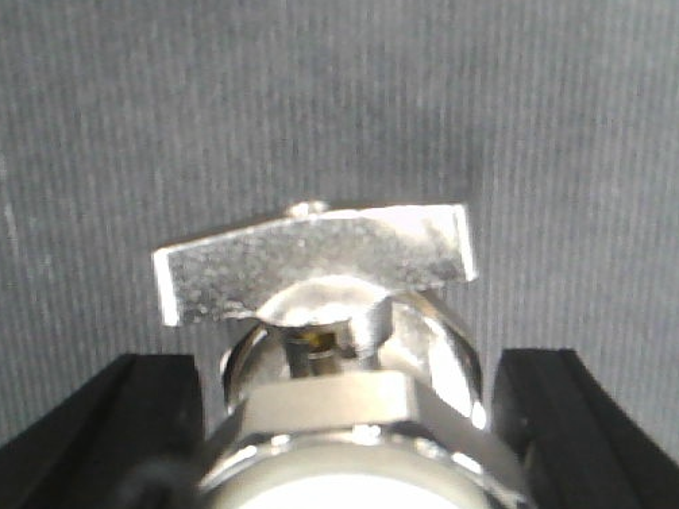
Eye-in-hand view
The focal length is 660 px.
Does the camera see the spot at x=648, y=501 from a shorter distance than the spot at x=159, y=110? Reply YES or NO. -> YES
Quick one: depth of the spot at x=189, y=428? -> approximately 9.7 cm
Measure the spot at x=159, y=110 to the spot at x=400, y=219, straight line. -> approximately 5.9 cm
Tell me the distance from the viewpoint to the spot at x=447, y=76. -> approximately 13.6 cm
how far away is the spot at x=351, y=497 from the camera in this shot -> approximately 7.7 cm
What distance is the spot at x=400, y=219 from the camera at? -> approximately 10.8 cm
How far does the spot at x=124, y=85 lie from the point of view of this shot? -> approximately 13.4 cm
